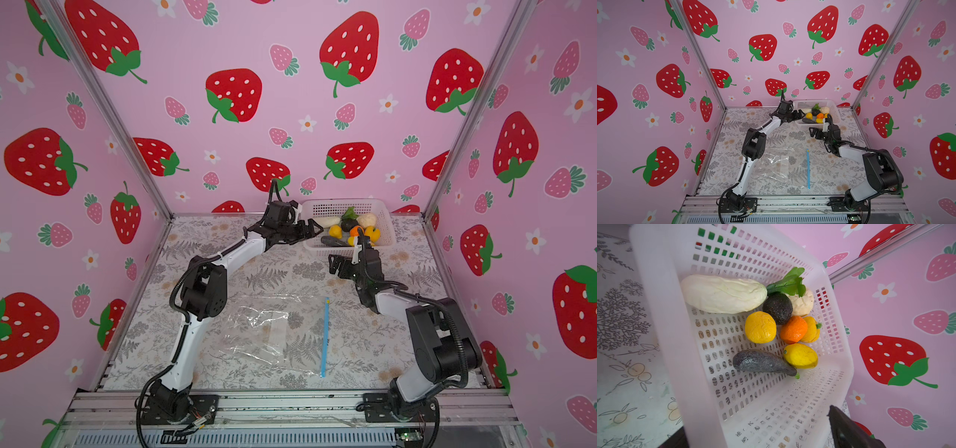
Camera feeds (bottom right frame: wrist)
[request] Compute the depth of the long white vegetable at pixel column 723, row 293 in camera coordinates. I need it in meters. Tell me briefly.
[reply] It's 0.164 m away.
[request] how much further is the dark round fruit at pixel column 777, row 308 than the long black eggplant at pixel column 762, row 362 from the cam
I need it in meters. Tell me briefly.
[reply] Something like 0.040 m.
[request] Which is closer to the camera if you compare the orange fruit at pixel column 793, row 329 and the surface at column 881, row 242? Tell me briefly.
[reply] Closer: the orange fruit at pixel column 793, row 329
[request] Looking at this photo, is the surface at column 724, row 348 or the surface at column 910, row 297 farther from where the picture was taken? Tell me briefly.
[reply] The surface at column 910, row 297.
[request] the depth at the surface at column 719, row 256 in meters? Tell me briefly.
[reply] 0.158 m.
